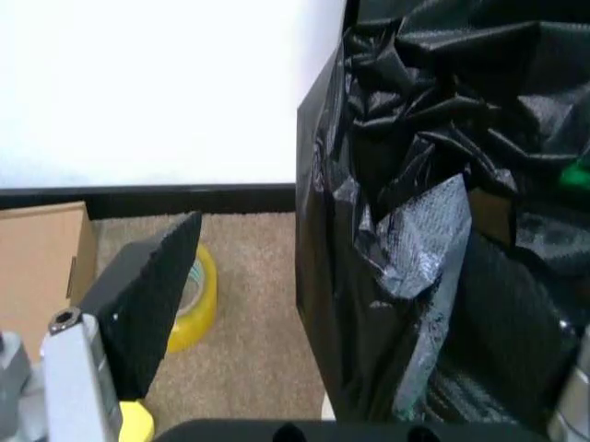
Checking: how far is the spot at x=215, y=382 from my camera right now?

402mm

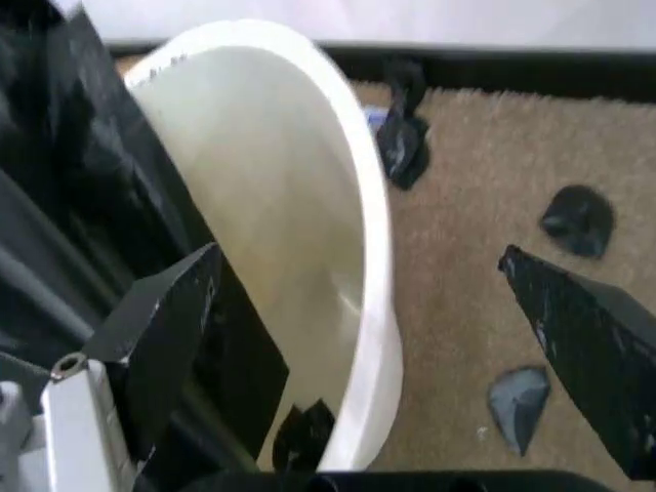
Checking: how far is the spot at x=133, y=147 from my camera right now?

191mm

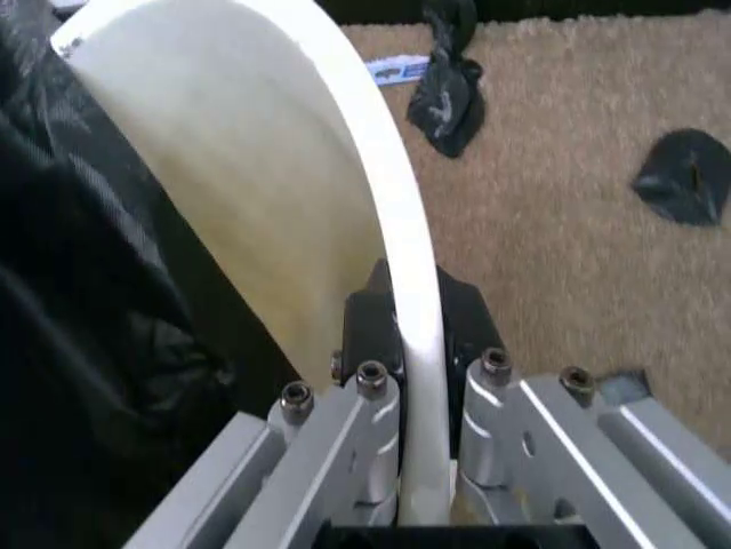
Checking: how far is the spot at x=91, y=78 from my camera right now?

168mm

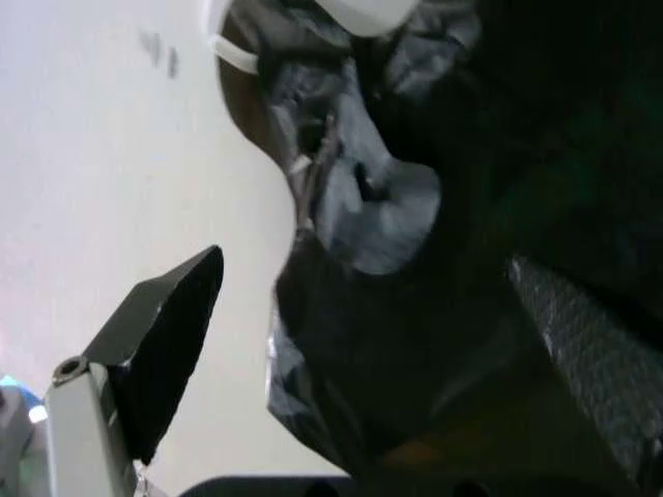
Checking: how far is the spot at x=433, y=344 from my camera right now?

161mm

